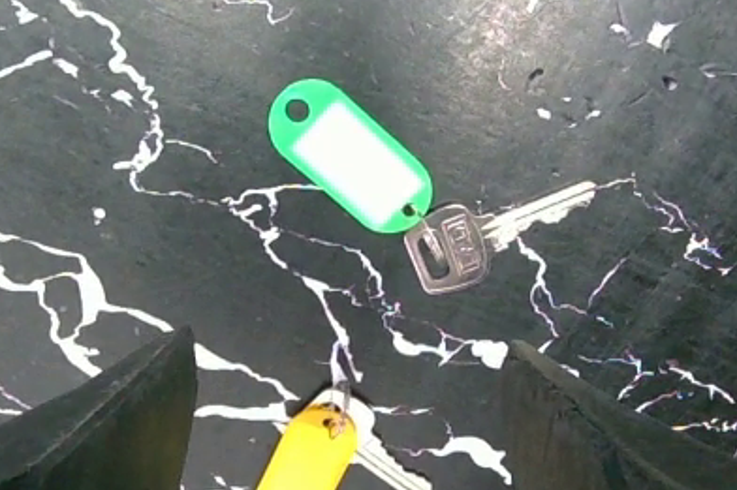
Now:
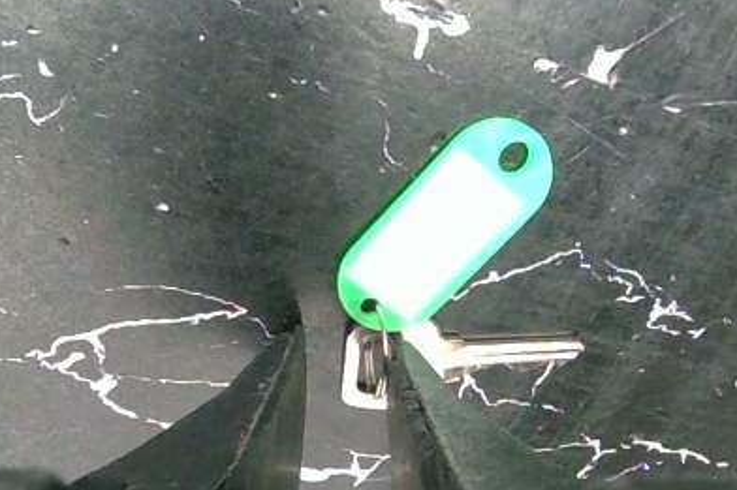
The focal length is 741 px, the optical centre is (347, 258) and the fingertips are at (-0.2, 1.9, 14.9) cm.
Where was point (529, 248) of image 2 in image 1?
[595, 173]
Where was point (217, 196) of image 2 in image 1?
[379, 93]
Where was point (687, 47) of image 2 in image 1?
[720, 28]
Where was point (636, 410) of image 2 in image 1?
[672, 336]
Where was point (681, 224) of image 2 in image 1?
[713, 170]
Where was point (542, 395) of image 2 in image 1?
[596, 306]
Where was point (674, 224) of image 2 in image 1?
[707, 169]
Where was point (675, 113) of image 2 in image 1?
[710, 78]
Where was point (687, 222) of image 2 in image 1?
[717, 169]
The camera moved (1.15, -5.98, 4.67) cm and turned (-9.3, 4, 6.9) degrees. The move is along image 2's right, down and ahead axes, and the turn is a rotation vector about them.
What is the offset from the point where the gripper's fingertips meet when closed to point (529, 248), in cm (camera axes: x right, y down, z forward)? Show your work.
Match in image 1: (595, 173)
Lens distortion: small
With the camera's turn undone = (595, 173) rotated by (9.3, -4, -6.9) degrees = (527, 24)
Shift in y = 24 - 248 = -224 px
Pixels from centre = 24 - 258 = -234 px
Depth = (focal length * move down - pixels from centre * move ahead) / shift = (741 * (-5.98) - (-234) * 4.67) / (-224) = (-4431.18 - (-1092.78)) / (-224) = -3338.4 / (-224) = 14.9 cm
Right of the camera = (x - centre x) * depth / focal length = (529 - 347) * 14.9 / 741 = 3.7 cm
Down from the camera = (y - centre y) * depth / focal length = (248 - 258) * 14.9 / 741 = -0.2 cm
From the fingertips = (right, down, depth) - fingertips = (3.7, -0.2, 14.9) - (-0.2, 1.9, 14.9) = (3.9, -2.1, 0.0) cm
Is that point where the fingertips would close? no
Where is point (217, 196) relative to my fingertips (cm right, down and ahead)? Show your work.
Match in image 1: (379, 93)
Lens distortion: small
With the camera's turn undone = (379, 93) rotated by (9.3, -4, -6.9) degrees = (299, -39)
Shift in y = -39 - 196 = -235 px
Pixels from centre = -39 - 258 = -297 px
Depth = (focal length * move down - pixels from centre * move ahead) / shift = (741 * (-5.98) - (-297) * 4.67) / (-235) = (-4431.18 - (-1386.99)) / (-235) = -3044.19 / (-235) = 13.0 cm
Right of the camera = (x - centre x) * depth / focal length = (217 - 347) * 13.0 / 741 = -2.3 cm
Down from the camera = (y - centre y) * depth / focal length = (196 - 258) * 13.0 / 741 = -1.1 cm
From the fingertips = (right, down, depth) - fingertips = (-2.3, -1.1, 13.0) - (-0.2, 1.9, 14.9) = (-2.1, -3.0, -1.9) cm
Is that point where the fingertips would close? no
